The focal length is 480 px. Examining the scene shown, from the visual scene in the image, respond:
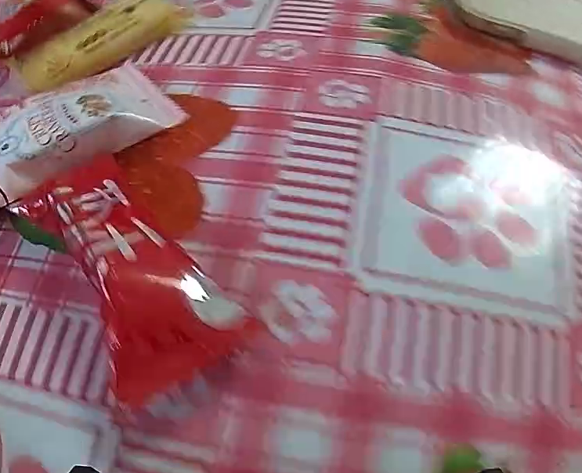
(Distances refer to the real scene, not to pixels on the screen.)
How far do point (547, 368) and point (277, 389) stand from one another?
7.9 centimetres

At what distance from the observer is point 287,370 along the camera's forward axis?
0.124 m

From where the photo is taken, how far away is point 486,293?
0.446 ft

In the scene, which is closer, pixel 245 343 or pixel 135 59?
pixel 245 343

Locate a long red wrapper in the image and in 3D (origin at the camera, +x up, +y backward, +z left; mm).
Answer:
[133, 274], at (-9, -117, 39)

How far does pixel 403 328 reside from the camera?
130 mm

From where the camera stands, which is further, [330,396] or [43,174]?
[43,174]

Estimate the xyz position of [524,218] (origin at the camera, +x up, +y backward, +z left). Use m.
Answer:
(0.009, -0.152, -0.079)

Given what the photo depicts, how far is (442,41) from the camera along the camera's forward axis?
21.0 centimetres

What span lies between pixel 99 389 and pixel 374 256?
0.088 m

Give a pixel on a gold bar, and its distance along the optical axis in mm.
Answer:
[102,39], 195 mm

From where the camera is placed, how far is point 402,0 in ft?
0.760

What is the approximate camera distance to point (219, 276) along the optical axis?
14.0cm

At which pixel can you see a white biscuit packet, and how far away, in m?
(78, 129), 0.151 m

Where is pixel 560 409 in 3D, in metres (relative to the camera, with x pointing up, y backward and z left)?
(-0.045, -0.116, -0.078)

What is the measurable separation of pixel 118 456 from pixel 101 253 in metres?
0.054

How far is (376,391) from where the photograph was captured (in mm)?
120

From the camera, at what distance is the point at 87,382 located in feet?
0.401

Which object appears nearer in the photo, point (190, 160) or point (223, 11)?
point (190, 160)

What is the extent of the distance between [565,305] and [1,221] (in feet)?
0.638
